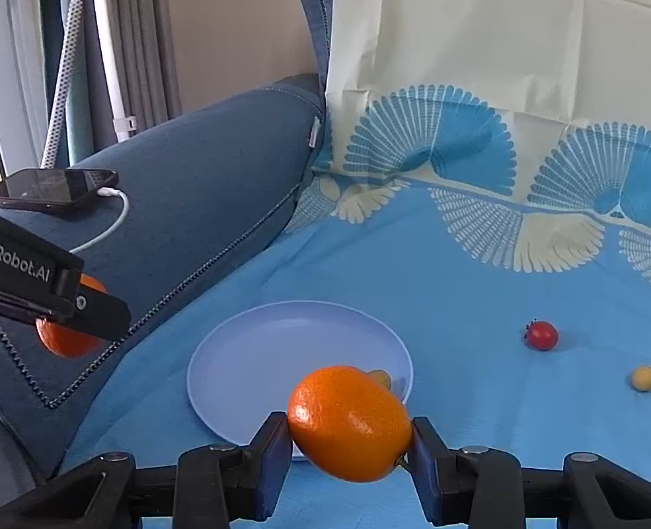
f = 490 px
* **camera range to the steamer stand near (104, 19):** 741 mm
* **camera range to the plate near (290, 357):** 439 mm
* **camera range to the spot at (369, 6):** 677 mm
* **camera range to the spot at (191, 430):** 362 mm
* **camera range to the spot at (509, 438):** 354 mm
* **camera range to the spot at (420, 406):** 391 mm
